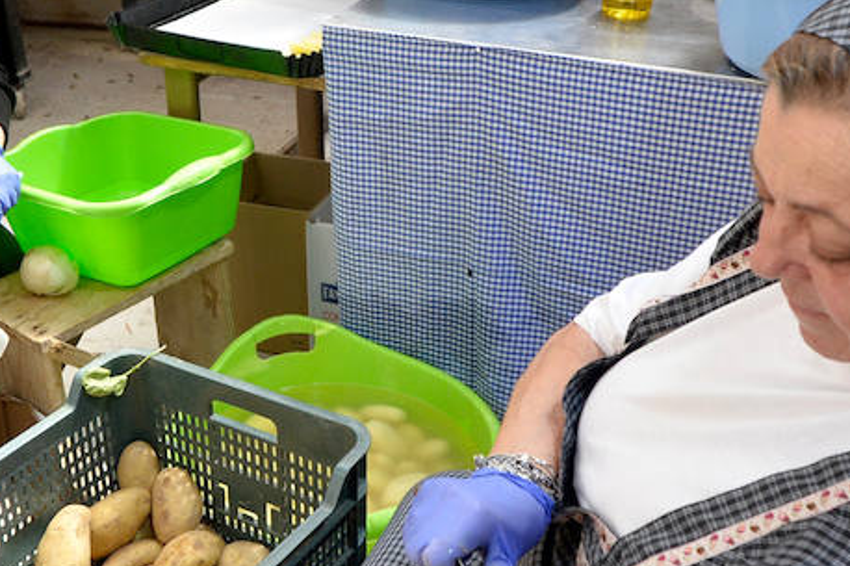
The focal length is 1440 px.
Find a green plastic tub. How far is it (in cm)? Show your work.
Pixel: (362, 388)
Edges: (236, 336), (492, 440)
Size in the image = √((492 - 236)² + (440 - 336)²) = 276 px
True size ≈ 31.8 cm
Depth = focal length · true size / size in the image = 1440 · 31.8 / 276 = 165.9 cm
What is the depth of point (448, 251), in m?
1.701
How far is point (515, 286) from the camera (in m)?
1.682
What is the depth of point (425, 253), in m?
1.714
